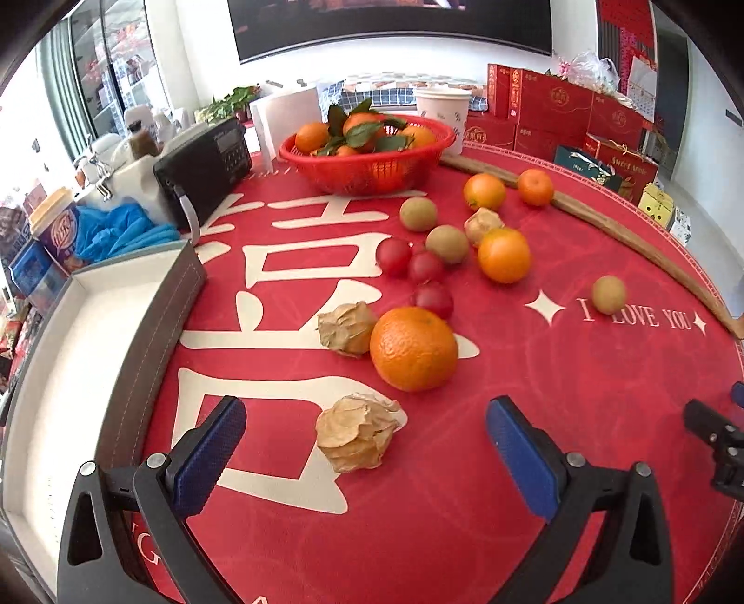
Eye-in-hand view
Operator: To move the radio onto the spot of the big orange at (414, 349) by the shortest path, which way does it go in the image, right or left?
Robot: Right.
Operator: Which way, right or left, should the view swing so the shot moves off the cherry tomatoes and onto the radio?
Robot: Left.
